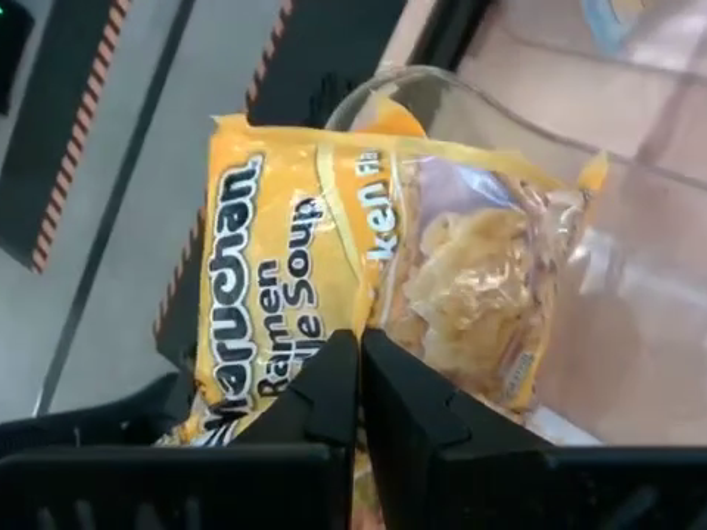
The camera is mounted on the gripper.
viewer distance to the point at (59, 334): 163 cm
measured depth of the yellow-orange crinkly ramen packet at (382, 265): 11 cm
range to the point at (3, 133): 187 cm
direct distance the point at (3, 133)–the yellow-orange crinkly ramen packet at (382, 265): 236 cm
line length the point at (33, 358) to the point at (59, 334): 18 cm
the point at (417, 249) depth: 11 cm
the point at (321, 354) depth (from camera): 9 cm
